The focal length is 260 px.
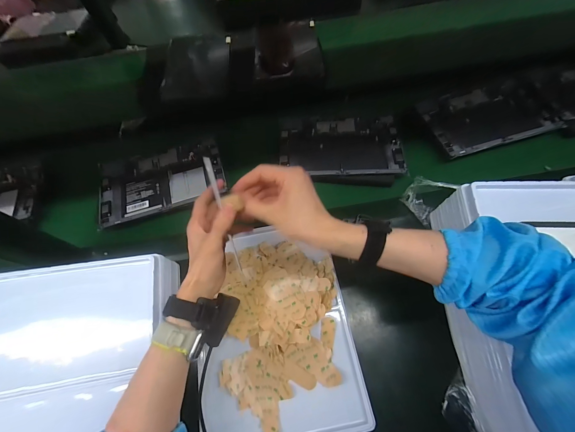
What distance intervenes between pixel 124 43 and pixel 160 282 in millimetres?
824

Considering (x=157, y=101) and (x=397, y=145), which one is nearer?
(x=397, y=145)

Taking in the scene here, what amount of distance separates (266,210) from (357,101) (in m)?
0.488

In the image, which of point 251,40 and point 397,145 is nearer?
point 397,145

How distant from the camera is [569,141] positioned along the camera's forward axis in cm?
58.5

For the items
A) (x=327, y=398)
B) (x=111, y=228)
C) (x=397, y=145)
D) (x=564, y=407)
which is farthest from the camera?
(x=397, y=145)

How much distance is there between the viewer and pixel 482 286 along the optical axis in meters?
0.260

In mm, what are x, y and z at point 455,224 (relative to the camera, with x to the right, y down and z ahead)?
(264, 13, 406)

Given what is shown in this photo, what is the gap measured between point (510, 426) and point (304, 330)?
10.13 inches

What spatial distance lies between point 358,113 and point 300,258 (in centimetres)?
37.4

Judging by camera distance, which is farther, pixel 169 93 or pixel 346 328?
pixel 169 93

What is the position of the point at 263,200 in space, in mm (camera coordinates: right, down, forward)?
(-32, -20, 336)

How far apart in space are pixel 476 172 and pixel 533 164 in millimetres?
115

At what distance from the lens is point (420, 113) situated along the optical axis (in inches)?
23.23

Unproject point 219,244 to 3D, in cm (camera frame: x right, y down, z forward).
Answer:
(-8.4, 3.5, 32.3)

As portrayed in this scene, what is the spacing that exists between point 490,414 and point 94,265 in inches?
22.41

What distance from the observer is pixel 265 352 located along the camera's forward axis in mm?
396

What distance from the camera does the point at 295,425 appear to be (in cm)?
36.8

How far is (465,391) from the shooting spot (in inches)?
14.27

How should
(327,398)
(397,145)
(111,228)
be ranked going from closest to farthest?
(327,398)
(111,228)
(397,145)

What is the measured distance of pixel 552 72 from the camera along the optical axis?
0.650 m

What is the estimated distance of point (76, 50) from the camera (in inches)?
33.00

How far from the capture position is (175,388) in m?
0.293
